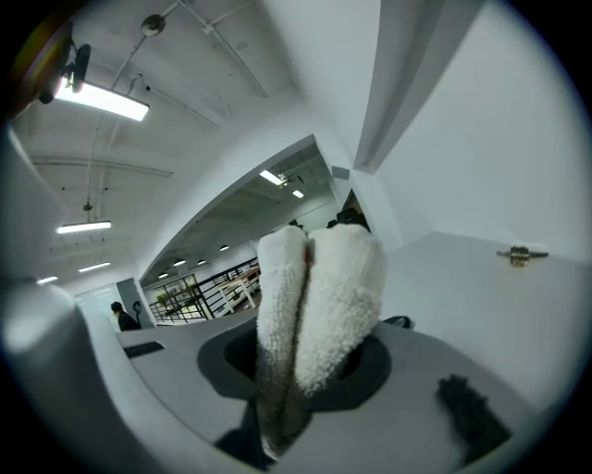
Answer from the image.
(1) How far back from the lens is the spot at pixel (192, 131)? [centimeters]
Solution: 174.9cm
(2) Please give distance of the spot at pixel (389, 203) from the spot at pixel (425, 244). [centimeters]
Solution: 74.1cm
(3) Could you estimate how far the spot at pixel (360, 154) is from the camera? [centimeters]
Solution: 99.8cm
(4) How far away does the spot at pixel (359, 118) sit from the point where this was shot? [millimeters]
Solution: 608mm
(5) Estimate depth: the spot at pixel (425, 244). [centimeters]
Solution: 56.1cm
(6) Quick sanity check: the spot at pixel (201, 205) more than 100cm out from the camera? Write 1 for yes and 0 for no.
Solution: 1
